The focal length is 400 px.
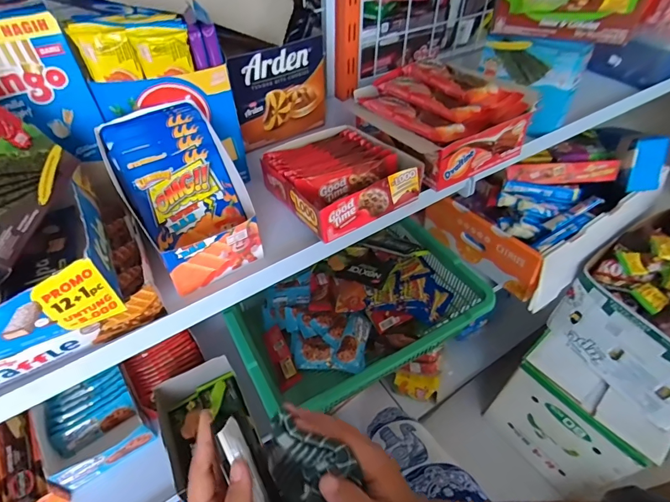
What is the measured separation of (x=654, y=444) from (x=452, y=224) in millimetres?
626

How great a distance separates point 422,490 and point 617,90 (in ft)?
2.48

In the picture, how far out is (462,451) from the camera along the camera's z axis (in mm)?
1231

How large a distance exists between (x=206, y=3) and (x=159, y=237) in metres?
0.34

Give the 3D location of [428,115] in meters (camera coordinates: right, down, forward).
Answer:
(0.113, -0.163, 0.479)

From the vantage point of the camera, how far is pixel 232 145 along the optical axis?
46.7cm

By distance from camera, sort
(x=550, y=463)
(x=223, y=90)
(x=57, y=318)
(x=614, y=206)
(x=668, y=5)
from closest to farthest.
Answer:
(x=57, y=318) < (x=223, y=90) < (x=668, y=5) < (x=614, y=206) < (x=550, y=463)

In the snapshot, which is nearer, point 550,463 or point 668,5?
point 668,5

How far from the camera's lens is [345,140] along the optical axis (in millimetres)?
506

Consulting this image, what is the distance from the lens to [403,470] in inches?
24.11

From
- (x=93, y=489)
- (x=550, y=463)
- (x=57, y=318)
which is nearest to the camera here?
(x=57, y=318)

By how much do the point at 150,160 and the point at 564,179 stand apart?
85.1cm

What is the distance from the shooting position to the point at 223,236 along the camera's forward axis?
37.2cm

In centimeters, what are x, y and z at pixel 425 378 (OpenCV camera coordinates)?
(23.6, 33.2, 103.5)

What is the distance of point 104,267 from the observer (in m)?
0.31

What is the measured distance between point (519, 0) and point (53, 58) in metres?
0.52

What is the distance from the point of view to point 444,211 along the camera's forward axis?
2.995 feet

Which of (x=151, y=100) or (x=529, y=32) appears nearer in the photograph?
(x=151, y=100)

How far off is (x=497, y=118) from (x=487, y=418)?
98.2 cm

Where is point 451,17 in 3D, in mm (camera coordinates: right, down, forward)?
(219, -437, 745)

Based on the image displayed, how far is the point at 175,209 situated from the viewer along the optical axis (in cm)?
40.3

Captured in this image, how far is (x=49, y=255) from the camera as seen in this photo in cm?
35.8

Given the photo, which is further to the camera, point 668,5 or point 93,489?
point 668,5
